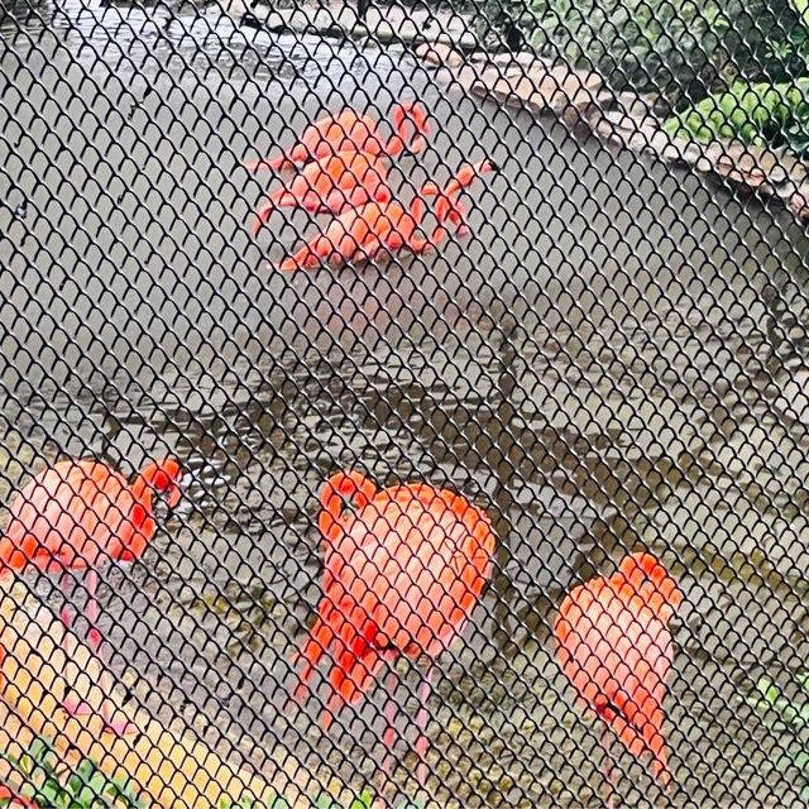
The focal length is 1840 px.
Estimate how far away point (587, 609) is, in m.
4.99
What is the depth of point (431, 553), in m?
4.75
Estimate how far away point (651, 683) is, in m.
5.10
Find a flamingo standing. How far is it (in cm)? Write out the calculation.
Pixel: (393, 588)
Edge pixels: (383, 767), (419, 484)
Size in pixels = sqrt((419 - 383)^2 + (767 - 484)^2) = 285 px
Real size ≈ 75.0 cm
Depth = focal length * real size / size in pixels = 1840 * 75.0 / 285 = 484.2 cm
